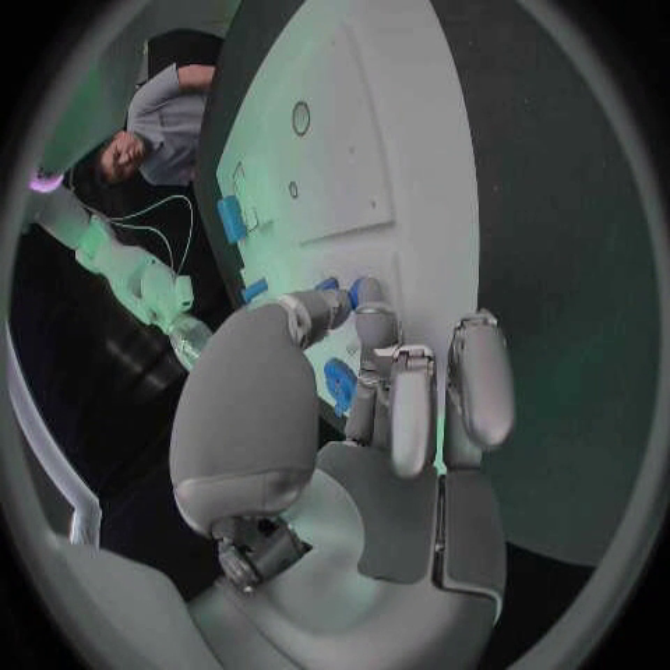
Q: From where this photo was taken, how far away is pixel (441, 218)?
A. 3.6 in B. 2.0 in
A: A
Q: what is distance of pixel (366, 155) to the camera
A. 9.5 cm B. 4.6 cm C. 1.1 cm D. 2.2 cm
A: A
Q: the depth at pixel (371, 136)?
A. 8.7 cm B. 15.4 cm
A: A
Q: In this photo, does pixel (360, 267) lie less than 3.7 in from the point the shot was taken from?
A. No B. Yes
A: A
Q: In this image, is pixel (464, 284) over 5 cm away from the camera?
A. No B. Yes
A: B
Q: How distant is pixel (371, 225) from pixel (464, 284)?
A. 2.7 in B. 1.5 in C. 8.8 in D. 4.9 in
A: A
